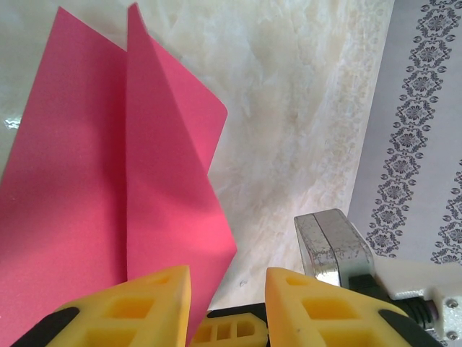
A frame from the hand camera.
**Question:** Which horizontal and vertical shift centers the end effector on the paper at <69, 242>? Give it in meters. Reply in plain English.
**Answer:** To point right at the paper at <69, 242>, I need to shift 0.061 metres to the left and 0.001 metres up.

**Question:** What distance along the pointing axis separates the jaws from the paper at <69, 242>? Give it in meters. Reply in plain English.
**Answer:** Along the gripper's pointing direction, the paper at <69, 242> lies ahead of the fingertips by 0.016 metres.

